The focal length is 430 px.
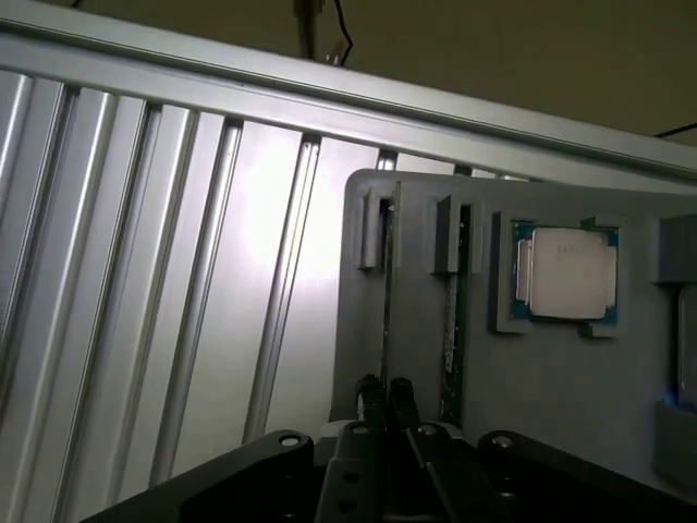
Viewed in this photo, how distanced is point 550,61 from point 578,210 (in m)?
1.116

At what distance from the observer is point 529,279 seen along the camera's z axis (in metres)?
0.197

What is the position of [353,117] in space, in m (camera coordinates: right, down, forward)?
(0.003, -0.075, 0.216)

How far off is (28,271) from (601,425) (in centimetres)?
28.8

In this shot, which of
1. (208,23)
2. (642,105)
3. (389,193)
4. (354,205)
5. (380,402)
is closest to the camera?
(380,402)

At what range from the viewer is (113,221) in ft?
0.677

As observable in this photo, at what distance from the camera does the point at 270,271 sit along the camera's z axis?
210 mm

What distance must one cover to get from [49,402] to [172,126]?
0.472 feet

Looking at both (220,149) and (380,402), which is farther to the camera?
(220,149)

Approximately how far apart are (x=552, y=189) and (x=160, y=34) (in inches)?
8.27

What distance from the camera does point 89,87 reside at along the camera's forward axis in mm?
209

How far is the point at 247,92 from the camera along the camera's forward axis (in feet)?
0.699

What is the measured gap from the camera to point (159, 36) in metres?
0.210

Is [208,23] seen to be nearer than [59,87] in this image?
No

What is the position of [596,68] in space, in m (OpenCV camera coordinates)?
(0.658, -0.525, 1.123)

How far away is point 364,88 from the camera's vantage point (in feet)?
0.710

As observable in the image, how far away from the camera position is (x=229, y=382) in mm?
206
